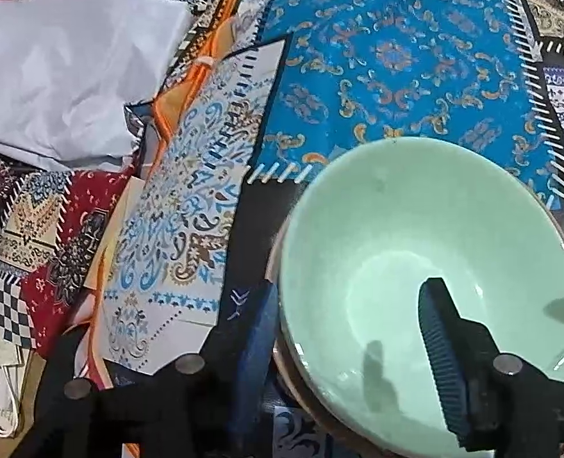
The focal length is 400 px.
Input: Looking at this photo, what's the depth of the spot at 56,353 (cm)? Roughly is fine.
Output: 32
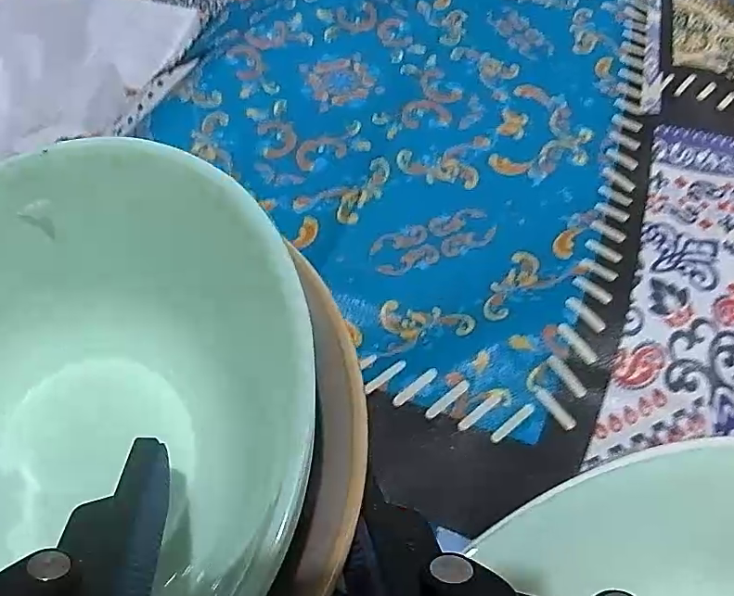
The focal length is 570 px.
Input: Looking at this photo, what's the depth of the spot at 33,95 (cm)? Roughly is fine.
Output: 49
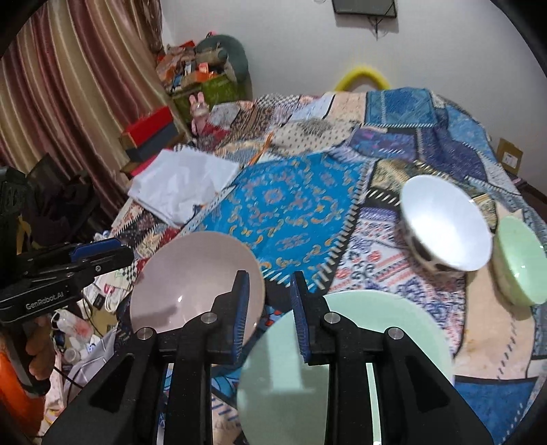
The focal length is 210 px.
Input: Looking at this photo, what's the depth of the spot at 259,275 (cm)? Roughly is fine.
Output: 19
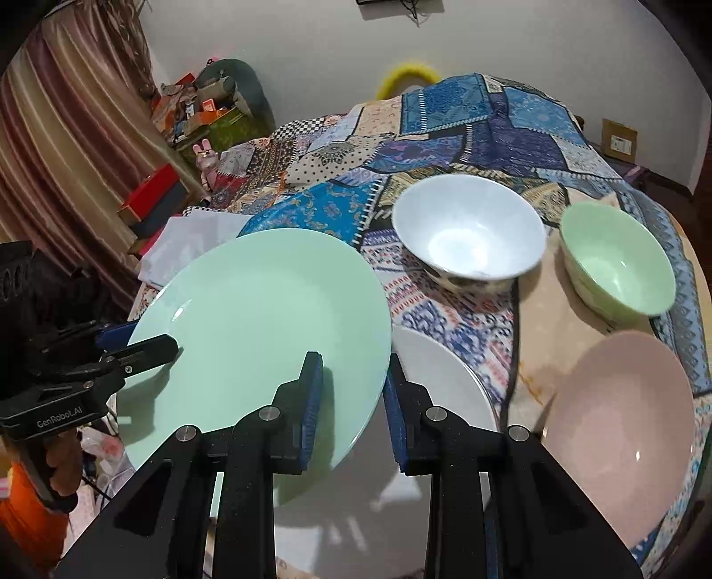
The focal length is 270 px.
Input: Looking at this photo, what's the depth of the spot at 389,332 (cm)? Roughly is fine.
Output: 11
